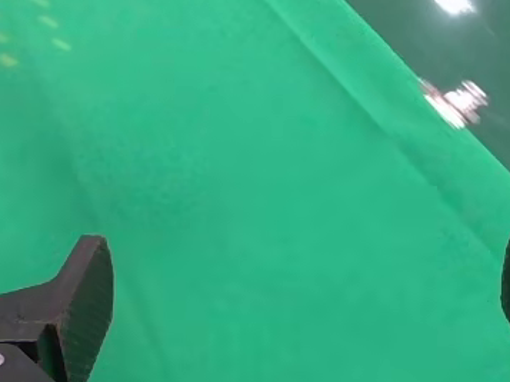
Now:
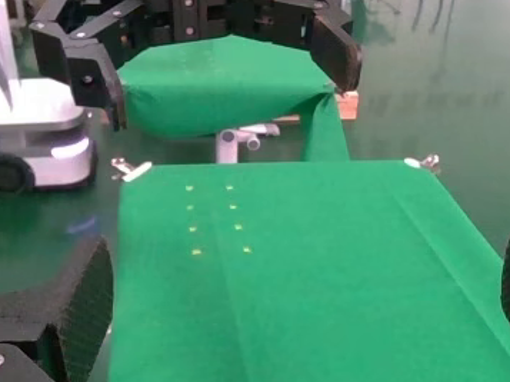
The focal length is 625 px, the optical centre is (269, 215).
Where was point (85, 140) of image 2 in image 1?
out of view
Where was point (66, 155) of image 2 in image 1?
out of view
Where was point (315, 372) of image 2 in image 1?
[149, 157]
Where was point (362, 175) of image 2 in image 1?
out of view
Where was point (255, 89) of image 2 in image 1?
out of view
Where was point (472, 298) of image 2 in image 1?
[304, 41]
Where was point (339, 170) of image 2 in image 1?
out of view
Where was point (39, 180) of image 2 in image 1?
out of view
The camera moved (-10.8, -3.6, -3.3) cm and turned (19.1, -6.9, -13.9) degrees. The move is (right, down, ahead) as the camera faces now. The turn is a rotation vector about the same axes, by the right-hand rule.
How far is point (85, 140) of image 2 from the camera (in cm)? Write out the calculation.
Match in image 1: out of view, so can't triangulate
Depth by eye: about 187.7 cm
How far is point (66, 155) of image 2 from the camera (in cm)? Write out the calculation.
Match in image 1: out of view, so can't triangulate
Depth by eye: about 184.8 cm
